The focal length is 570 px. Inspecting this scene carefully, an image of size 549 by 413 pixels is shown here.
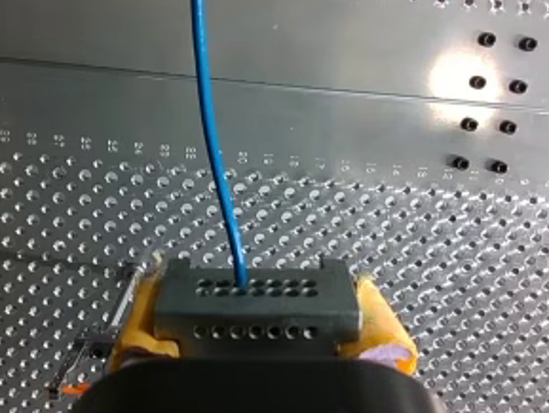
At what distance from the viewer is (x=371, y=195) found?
453 mm

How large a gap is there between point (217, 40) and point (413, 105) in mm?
152

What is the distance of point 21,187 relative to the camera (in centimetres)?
43.5

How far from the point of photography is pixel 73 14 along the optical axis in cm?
40.2

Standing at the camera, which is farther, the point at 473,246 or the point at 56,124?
the point at 473,246

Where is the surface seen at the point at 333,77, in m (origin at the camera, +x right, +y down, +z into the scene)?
(0.043, -0.095, 0.425)

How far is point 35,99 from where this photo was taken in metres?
0.42

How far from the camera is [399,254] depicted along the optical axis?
0.47 m

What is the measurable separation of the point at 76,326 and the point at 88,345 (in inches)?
5.47

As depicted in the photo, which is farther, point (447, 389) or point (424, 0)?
point (447, 389)

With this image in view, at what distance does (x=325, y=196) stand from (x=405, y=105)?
3.55 inches

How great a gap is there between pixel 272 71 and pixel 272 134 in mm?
46

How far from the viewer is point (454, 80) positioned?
43.1cm

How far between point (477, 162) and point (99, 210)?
0.974 feet

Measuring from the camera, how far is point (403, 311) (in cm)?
48.4

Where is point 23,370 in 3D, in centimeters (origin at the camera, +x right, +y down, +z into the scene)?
(-21.6, 14.1, 48.1)

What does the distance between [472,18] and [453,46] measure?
0.074ft

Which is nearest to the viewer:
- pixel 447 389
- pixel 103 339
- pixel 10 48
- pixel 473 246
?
pixel 103 339

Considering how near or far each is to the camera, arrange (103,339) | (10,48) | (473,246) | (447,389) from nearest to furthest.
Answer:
1. (103,339)
2. (10,48)
3. (473,246)
4. (447,389)

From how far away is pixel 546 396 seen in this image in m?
0.52

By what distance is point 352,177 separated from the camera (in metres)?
0.45

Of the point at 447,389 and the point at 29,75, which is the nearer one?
the point at 29,75

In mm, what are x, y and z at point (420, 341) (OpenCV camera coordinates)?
(125, 115, 493)
